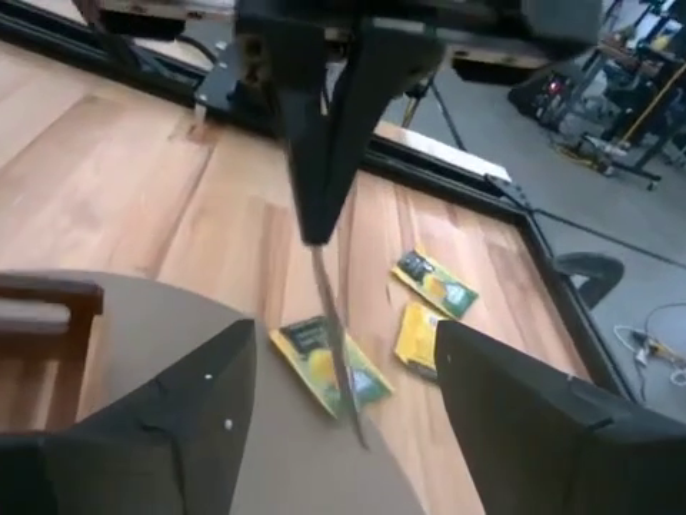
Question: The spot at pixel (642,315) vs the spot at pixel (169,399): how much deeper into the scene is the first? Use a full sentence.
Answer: The spot at pixel (642,315) is more remote from the camera than the spot at pixel (169,399) by 244.9 centimetres.

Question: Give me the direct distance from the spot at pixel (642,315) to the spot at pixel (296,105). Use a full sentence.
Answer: A straight line from the spot at pixel (642,315) to the spot at pixel (296,105) would be 284.8 centimetres long.

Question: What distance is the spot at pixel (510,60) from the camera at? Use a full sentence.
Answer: The image puts the spot at pixel (510,60) at a depth of 18.6 centimetres.

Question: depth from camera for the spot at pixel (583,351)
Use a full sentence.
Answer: Along the camera's viewing axis, the spot at pixel (583,351) is 45.5 centimetres out.

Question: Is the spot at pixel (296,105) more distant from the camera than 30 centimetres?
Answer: No.

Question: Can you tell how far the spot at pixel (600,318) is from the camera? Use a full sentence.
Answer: The image puts the spot at pixel (600,318) at a depth of 231.9 centimetres.

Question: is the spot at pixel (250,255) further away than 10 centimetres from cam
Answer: Yes.

